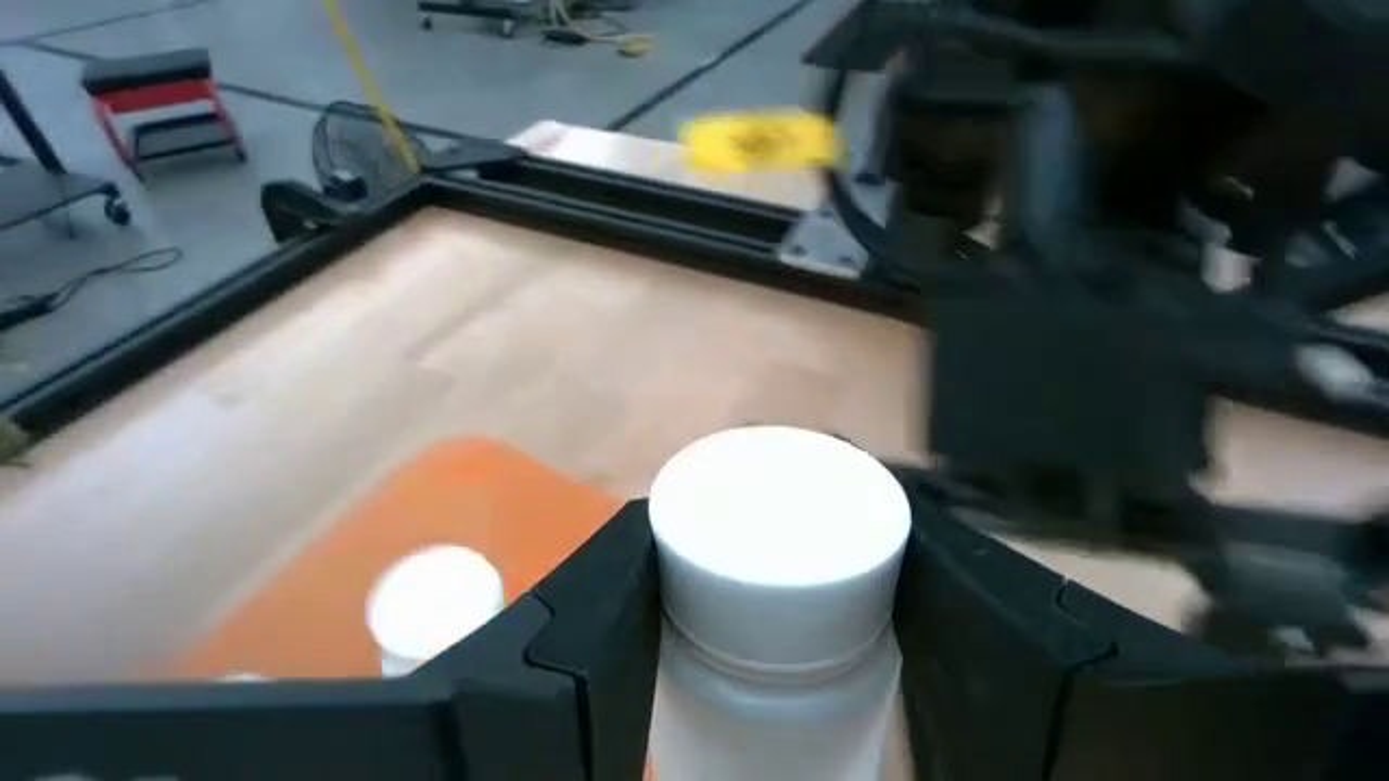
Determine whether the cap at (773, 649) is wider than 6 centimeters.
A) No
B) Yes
A
